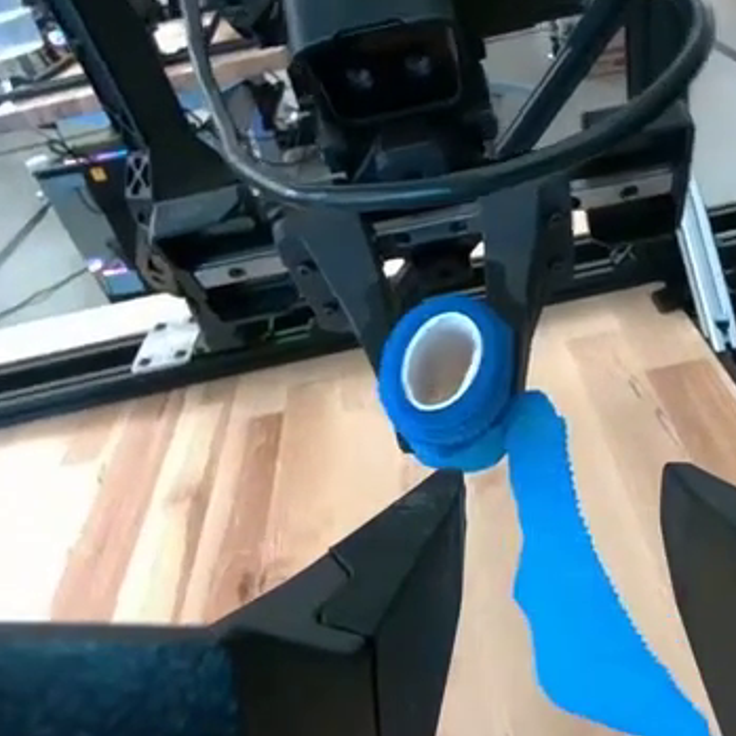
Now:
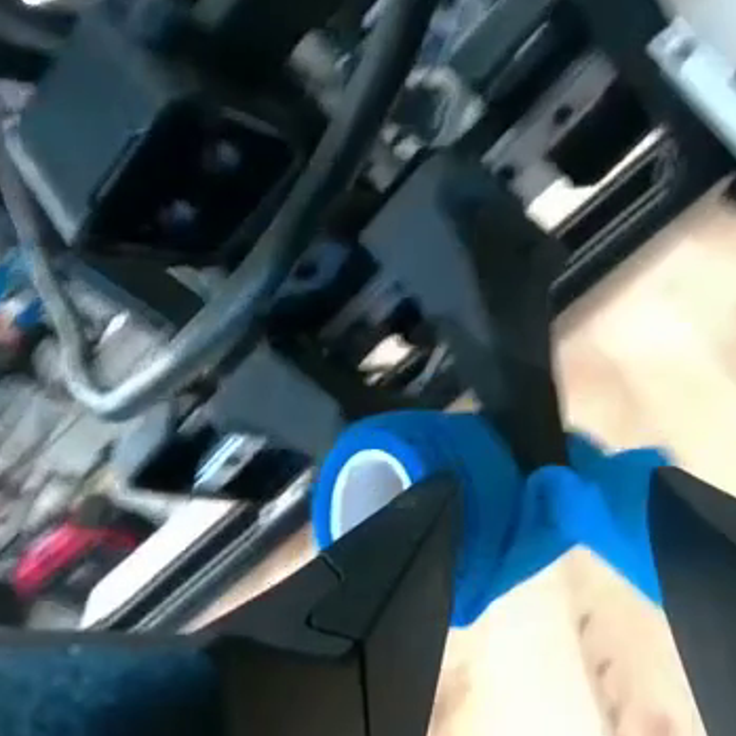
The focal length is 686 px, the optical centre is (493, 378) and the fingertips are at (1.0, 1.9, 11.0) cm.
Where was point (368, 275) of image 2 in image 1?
[432, 208]
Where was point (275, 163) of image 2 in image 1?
[443, 90]
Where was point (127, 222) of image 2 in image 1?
[332, 63]
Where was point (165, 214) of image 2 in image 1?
[352, 73]
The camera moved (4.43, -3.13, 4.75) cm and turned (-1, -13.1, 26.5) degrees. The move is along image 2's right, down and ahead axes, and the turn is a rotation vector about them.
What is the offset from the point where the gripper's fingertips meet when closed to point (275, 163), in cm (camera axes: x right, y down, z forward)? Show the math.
In image 1: (443, 90)
Lens distortion: small
Without the rotation = (443, 90) rotated by (1, 13.1, -26.5) degrees = (469, 97)
Shift in x = 469 - 275 = 194 px
Pixels from centre = 469 - 493 = -24 px
Depth = (focal length * move right - pixels from centre * move ahead) / shift = (686 * 4.43 - (-24) * 4.75) / 194 = (3038.98 - (-114)) / 194 = 3152.98 / 194 = 16.3 cm
Right of the camera = (x - centre x) * depth / focal length = (275 - 493) * 16.3 / 686 = -5.2 cm
Down from the camera = (y - centre y) * depth / focal length = (163 - 378) * 16.3 / 686 = -5.1 cm
Offset = (right, down, depth) - fingertips = (-5.2, -5.1, 16.3) - (1.0, 1.9, 11.0) = (-6.2, -7.0, 5.3) cm
Would the fingertips close on that exact spot? no
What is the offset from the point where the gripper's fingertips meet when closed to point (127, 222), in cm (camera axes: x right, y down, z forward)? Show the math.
In image 1: (332, 63)
Lens distortion: small
Without the rotation = (332, 63) rotated by (1, 13.1, -26.5) degrees = (366, 131)
Shift in x = 366 - 127 = 239 px
Pixels from centre = 366 - 493 = -127 px
Depth = (focal length * move right - pixels from centre * move ahead) / shift = (686 * 4.43 - (-127) * 4.75) / 239 = (3038.98 - (-603.25)) / 239 = 3642.23 / 239 = 15.2 cm
Right of the camera = (x - centre x) * depth / focal length = (127 - 493) * 15.2 / 686 = -8.1 cm
Down from the camera = (y - centre y) * depth / focal length = (222 - 378) * 15.2 / 686 = -3.5 cm
Offset = (right, down, depth) - fingertips = (-8.1, -3.5, 15.2) - (1.0, 1.9, 11.0) = (-9.1, -5.4, 4.2) cm
Would the fingertips close on that exact spot? no
